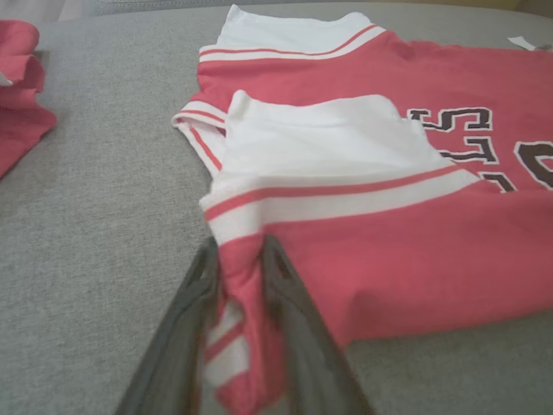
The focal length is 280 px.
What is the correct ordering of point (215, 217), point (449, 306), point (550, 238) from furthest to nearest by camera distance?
point (550, 238), point (449, 306), point (215, 217)

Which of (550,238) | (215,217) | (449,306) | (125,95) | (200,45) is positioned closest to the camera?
(215,217)

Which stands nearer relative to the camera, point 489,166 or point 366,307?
point 366,307

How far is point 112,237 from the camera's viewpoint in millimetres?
126

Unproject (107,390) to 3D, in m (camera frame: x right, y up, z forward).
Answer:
(-0.065, -0.071, 0.097)

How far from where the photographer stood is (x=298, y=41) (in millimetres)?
240

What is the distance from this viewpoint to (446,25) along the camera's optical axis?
338 millimetres

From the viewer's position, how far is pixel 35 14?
3.762ft

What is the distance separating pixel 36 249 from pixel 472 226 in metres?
0.202

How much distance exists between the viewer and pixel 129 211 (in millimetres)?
135

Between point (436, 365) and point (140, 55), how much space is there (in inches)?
11.18

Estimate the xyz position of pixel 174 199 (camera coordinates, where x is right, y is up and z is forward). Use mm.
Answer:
(-53, 4, 143)

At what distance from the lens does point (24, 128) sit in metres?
0.146

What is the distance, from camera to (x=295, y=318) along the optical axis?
0.229 ft

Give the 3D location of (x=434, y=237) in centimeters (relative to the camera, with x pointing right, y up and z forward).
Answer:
(6.8, -1.3, 13.0)

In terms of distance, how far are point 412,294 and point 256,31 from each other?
23.7cm

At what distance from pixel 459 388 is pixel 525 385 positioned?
0.035m

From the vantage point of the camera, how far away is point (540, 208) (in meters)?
0.141

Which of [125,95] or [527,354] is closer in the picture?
[527,354]

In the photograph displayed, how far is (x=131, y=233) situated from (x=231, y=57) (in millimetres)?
148

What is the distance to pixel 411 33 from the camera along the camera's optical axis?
30.2 cm

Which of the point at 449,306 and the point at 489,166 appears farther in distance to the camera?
the point at 489,166

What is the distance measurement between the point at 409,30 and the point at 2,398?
41.3 centimetres
